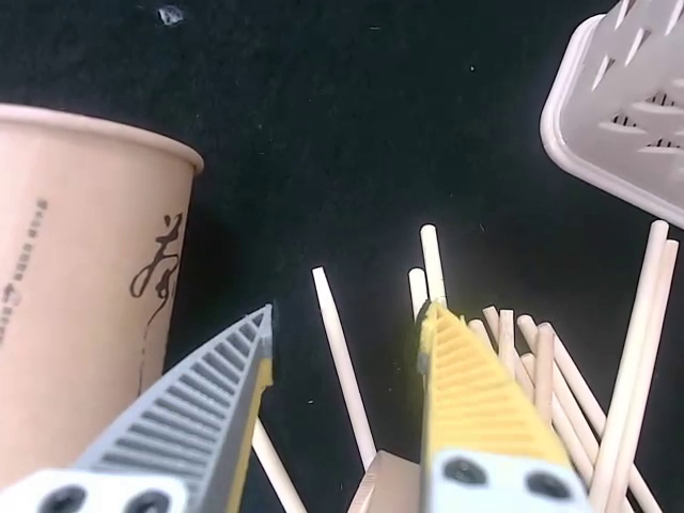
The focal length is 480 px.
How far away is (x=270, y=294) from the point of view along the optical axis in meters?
0.176

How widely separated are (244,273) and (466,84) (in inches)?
4.57

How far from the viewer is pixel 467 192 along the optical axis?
0.190 metres

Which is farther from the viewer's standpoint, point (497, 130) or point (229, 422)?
point (497, 130)

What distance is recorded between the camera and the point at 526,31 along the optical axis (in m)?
0.203

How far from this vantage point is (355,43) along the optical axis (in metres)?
0.195

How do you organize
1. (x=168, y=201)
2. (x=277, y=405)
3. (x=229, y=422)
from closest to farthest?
(x=229, y=422) → (x=168, y=201) → (x=277, y=405)

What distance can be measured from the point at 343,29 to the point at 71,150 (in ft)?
0.409

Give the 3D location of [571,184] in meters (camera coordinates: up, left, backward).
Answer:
(0.026, -0.096, -0.194)

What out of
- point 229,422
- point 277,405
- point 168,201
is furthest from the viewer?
point 277,405

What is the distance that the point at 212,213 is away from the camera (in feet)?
0.587

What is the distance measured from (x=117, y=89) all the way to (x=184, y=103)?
2.5cm

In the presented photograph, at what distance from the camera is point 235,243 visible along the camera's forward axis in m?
0.178

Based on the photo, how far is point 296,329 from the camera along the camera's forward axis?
17.5 cm

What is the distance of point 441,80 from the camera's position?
19.6 centimetres

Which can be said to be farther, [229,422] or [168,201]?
[168,201]

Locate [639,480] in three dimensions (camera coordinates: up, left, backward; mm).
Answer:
(-85, -114, -178)

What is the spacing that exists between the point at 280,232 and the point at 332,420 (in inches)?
2.76

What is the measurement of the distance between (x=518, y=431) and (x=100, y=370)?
0.097 metres

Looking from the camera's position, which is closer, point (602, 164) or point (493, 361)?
point (493, 361)

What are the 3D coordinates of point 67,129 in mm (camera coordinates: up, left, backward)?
(27, 59, -109)

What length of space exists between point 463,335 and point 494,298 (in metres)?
0.076

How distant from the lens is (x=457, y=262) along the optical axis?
0.608 feet
